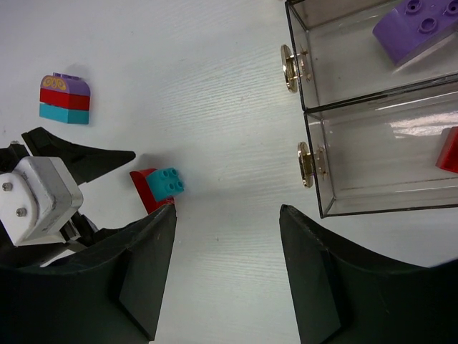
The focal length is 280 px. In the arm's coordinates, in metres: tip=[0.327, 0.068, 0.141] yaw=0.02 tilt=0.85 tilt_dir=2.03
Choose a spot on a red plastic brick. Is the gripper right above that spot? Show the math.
Red plastic brick: at (449, 150)
Spot straight below the gripper: (292, 178)
Gap right in the image: about 0.120 m
Gap up in the image: about 0.029 m
Image right, in the arm's axes = (cos(yaw), sin(yaw)) = (cos(0.02), sin(0.02)) = (1.000, 0.020)
Image up, in the arm's axes = (-sin(yaw), cos(yaw)) = (-0.020, 1.000)
Move = gap right * image right + gap up * image up = 0.120 * (1.000, 0.020) + 0.029 * (-0.020, 1.000) = (0.119, 0.031) m
New position = tip + move = (0.327, 0.068) + (0.119, 0.031) = (0.446, 0.099) m
Length of the move = sqrt(0.119^2 + 0.031^2) = 0.123 m
Lined up (within 0.02 m)? 0.123 >= 0.02, so no
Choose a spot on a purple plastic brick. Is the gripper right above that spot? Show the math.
Purple plastic brick: at (415, 25)
Spot straight below the gripper: (292, 178)
Gap right in the image: about 0.090 m
Gap up in the image: about 0.113 m
Image right, in the arm's axes = (cos(yaw), sin(yaw)) = (cos(0.02), sin(0.02)) = (1.000, 0.020)
Image up, in the arm's axes = (-sin(yaw), cos(yaw)) = (-0.020, 1.000)
Move = gap right * image right + gap up * image up = 0.090 * (1.000, 0.020) + 0.113 * (-0.020, 1.000) = (0.088, 0.115) m
New position = tip + move = (0.327, 0.068) + (0.088, 0.115) = (0.415, 0.183) m
Length of the move = sqrt(0.088^2 + 0.115^2) = 0.145 m
Lined up (within 0.02 m)? 0.145 >= 0.02, so no
